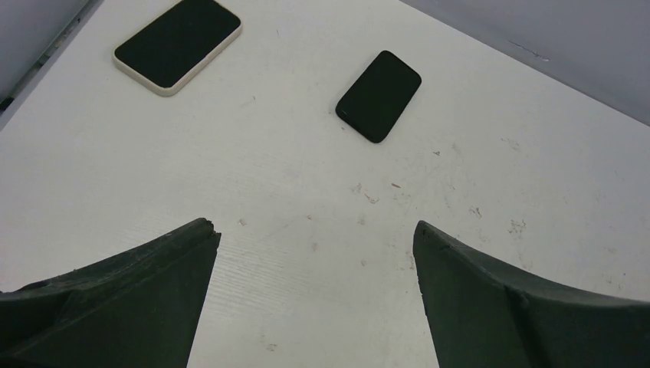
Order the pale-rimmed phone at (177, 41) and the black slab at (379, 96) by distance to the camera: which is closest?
The pale-rimmed phone is nearer.
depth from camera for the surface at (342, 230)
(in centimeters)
About 36.8 centimeters.
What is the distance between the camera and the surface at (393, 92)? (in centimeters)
Its depth is about 45.9 centimeters.
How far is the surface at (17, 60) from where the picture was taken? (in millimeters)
Approximately 327 millimeters.
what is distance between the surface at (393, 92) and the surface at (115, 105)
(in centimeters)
It comes to 33.7 centimeters.
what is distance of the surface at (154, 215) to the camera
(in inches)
The depth is 12.2 inches.
